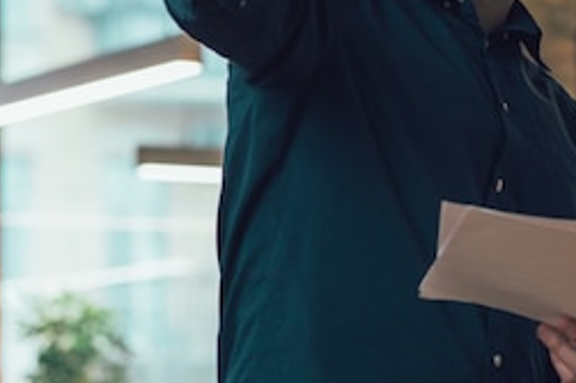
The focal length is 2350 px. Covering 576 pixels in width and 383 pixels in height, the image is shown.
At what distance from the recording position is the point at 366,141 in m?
2.11

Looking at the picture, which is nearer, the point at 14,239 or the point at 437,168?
the point at 437,168

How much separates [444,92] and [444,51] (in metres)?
0.05

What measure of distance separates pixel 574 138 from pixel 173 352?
24.4 feet

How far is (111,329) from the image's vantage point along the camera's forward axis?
28.1 ft

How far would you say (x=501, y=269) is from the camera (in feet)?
6.22

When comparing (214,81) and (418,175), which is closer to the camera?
(418,175)

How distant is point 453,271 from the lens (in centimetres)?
188

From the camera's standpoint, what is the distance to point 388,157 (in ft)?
6.95

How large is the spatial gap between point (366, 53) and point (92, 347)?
6386mm

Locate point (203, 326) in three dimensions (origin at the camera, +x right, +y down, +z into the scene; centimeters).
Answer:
(-35, 56, 986)

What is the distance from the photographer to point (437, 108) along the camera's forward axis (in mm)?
2168

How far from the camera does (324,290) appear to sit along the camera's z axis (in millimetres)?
2061

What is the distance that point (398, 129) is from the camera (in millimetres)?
2134

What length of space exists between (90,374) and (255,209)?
6.64 meters

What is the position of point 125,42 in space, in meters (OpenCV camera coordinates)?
(-0.66, -0.60, 9.54)

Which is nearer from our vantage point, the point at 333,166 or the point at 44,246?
the point at 333,166

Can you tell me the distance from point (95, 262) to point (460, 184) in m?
7.35

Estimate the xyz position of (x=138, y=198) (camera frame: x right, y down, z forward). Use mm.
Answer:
(-614, 28, 9745)

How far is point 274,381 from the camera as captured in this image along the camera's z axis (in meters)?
2.06

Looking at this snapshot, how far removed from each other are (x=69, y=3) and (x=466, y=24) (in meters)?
7.29
